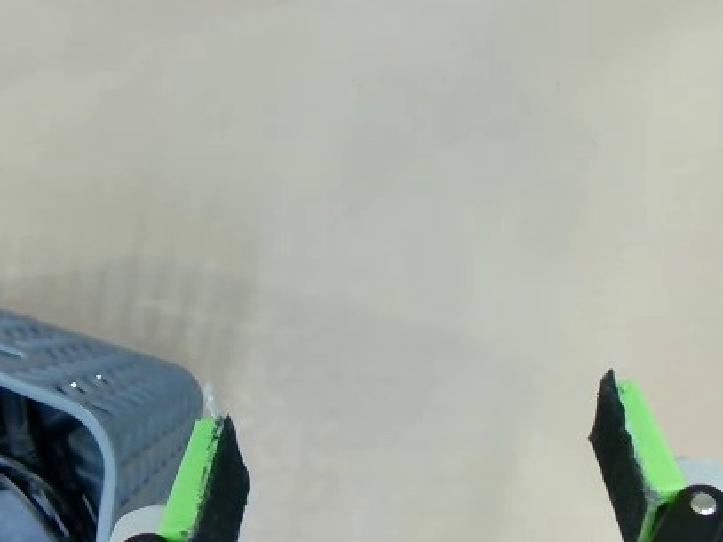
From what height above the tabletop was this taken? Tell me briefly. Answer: It's 31.6 cm up.
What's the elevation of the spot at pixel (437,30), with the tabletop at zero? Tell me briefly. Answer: It's 0.0 cm up.
